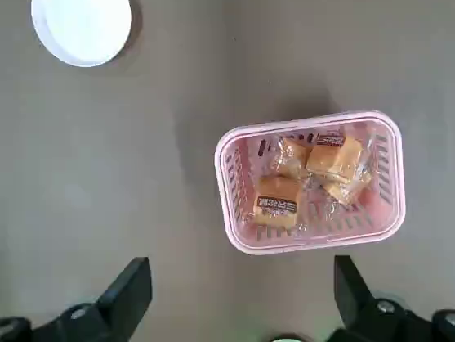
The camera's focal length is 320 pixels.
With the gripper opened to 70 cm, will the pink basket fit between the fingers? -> Yep.
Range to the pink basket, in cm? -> 47.3 cm.
